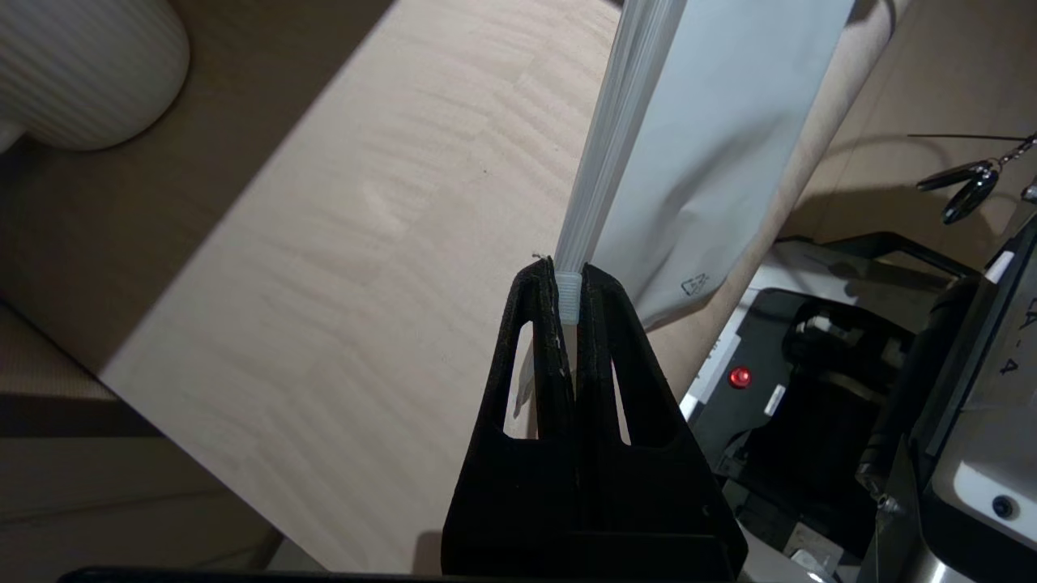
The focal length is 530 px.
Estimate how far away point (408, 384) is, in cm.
20.6
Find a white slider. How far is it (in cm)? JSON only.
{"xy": [571, 298], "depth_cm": 11.4}
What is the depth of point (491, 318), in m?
0.209
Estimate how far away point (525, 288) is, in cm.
11.1
